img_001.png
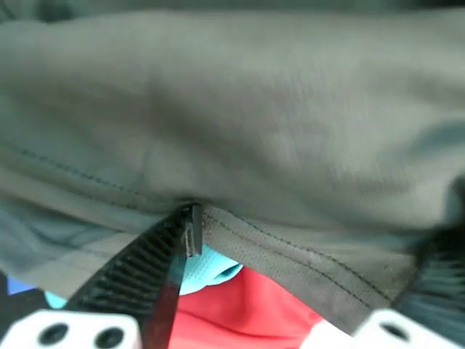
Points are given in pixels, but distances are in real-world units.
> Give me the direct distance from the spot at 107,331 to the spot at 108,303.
approx. 12 mm
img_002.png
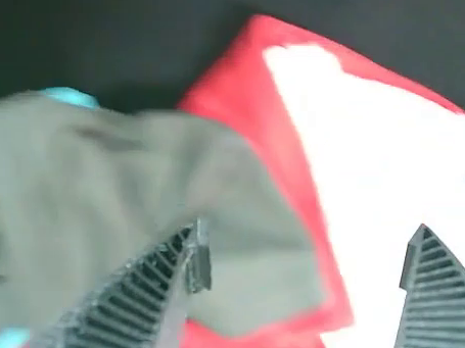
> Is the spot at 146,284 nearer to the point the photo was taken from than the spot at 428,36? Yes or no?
yes
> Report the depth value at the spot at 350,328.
approx. 256 mm
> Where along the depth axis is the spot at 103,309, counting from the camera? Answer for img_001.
approx. 99 mm
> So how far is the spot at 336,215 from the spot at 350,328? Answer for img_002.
approx. 65 mm
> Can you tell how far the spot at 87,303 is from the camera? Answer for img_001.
approx. 99 mm
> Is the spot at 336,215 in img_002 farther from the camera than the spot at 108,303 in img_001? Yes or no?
yes
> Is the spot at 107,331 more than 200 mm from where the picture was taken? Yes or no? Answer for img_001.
no
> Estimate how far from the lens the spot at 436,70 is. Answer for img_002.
approx. 268 mm
